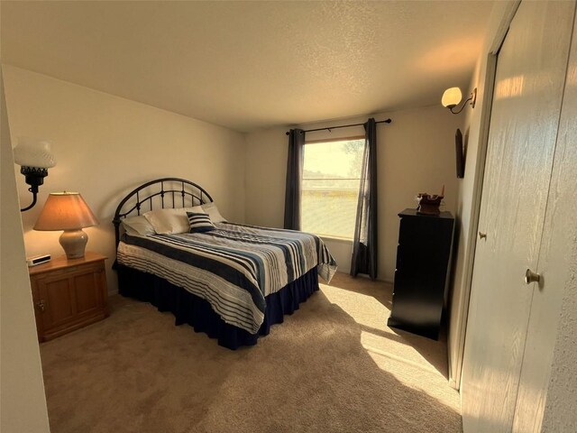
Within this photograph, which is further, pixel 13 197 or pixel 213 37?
pixel 213 37

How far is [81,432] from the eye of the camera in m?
1.28

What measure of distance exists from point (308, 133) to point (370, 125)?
983 millimetres

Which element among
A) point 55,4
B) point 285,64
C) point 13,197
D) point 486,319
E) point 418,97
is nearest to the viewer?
point 13,197

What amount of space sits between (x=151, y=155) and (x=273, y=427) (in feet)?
10.6

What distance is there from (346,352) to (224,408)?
99 centimetres

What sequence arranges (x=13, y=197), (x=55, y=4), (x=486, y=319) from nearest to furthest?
(x=13, y=197)
(x=486, y=319)
(x=55, y=4)

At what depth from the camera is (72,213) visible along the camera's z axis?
2205mm

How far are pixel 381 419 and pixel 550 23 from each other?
182 centimetres

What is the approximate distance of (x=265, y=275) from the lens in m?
2.09

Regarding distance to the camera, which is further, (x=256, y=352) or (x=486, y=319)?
(x=256, y=352)

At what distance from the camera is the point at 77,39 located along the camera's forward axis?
5.79 feet

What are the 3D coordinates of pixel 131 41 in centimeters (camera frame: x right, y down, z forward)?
(-116, -128, 179)

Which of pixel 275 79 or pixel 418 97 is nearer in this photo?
pixel 275 79

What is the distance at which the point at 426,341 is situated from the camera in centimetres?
211

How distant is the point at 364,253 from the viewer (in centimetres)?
353

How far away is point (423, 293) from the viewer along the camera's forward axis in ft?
7.03

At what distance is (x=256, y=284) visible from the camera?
190 cm

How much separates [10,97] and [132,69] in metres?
1.09

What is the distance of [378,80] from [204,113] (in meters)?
2.33

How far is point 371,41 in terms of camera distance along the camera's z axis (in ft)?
5.81

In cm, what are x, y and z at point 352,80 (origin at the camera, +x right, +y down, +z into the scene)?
(63, -133, 239)

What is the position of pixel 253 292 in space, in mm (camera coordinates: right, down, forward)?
(-268, 588, 1879)
